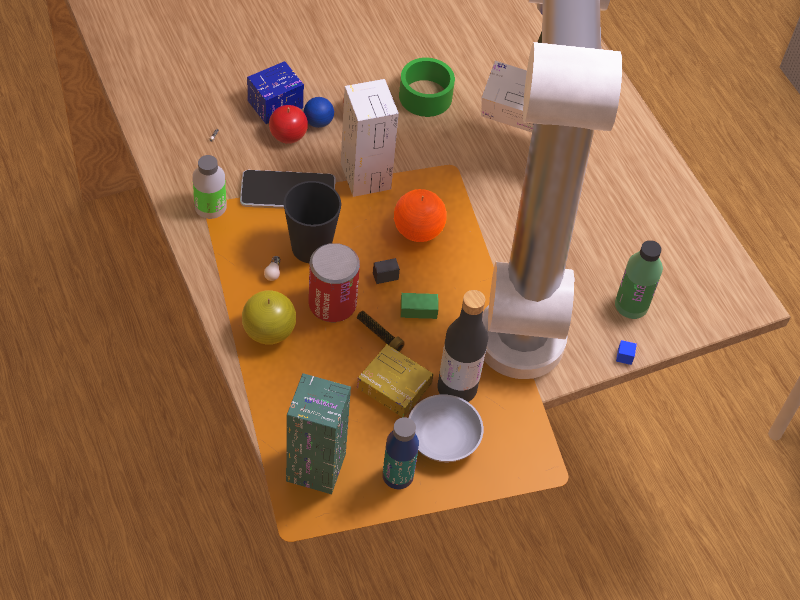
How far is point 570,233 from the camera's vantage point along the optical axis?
201.1 cm

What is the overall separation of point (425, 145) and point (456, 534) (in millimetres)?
839

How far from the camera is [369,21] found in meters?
2.58

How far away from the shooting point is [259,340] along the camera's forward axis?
214.8 centimetres

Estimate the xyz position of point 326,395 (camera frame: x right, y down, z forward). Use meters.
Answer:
(-0.097, 0.126, 1.922)

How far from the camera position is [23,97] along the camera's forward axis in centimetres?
342.1

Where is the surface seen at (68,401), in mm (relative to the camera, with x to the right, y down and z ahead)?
(-676, 207, 2967)

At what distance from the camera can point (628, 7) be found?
12.237 feet

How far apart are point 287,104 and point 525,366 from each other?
2.057 ft

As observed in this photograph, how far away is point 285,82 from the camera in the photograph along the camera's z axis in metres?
2.41

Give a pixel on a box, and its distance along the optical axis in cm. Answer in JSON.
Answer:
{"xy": [274, 90], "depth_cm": 239.6}

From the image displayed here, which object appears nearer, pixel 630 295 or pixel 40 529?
pixel 630 295

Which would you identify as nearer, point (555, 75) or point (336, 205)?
point (555, 75)

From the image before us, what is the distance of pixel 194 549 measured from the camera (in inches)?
110.29

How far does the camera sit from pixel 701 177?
11.225ft

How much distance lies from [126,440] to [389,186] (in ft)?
2.97

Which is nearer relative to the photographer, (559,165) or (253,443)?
(559,165)

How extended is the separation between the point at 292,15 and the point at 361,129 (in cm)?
45.3
